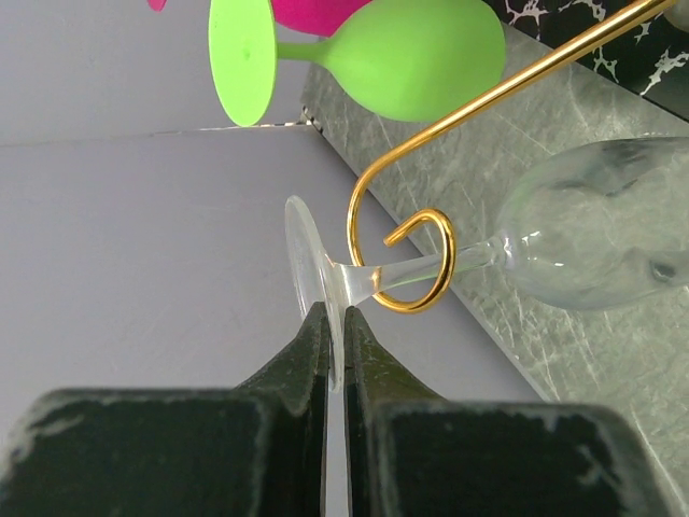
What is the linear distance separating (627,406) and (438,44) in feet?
1.184

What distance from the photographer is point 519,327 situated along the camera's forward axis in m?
0.456

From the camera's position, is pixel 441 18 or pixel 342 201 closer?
pixel 441 18

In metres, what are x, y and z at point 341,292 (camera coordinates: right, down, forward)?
(-0.001, 0.012, 0.157)

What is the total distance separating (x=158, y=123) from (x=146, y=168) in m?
0.084

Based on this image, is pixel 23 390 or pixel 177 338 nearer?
pixel 23 390

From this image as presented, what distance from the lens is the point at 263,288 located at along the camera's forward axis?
1.530 feet

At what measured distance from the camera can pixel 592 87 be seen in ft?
1.139

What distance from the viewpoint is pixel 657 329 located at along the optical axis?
1.149 feet

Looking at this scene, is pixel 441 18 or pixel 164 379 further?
pixel 164 379

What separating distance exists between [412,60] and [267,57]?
3.58 inches

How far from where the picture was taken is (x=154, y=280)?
430 millimetres

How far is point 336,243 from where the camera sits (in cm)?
55.0

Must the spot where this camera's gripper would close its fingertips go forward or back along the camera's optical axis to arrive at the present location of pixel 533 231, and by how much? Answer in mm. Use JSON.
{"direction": "forward", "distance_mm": 24}

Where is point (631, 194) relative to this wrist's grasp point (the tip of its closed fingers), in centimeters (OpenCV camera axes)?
(11.4, -4.6, 1.8)

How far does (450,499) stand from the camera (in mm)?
29

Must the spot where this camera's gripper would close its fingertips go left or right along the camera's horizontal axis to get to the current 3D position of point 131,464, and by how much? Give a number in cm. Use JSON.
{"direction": "left", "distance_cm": 1.7}

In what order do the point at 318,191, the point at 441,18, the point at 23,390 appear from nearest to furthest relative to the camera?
the point at 441,18 < the point at 23,390 < the point at 318,191

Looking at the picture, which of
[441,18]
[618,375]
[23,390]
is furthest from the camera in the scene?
[618,375]

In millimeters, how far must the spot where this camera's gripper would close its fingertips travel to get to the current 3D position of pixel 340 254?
391

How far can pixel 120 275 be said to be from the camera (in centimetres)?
42.0

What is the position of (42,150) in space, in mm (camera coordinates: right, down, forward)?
(-358, -132, 496)

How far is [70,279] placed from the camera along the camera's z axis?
0.401 m

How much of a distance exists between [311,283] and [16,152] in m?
0.499

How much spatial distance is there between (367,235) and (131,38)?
0.369m

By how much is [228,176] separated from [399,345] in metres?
0.319

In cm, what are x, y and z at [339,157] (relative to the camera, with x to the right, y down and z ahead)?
(-0.6, -16.8, 68.5)
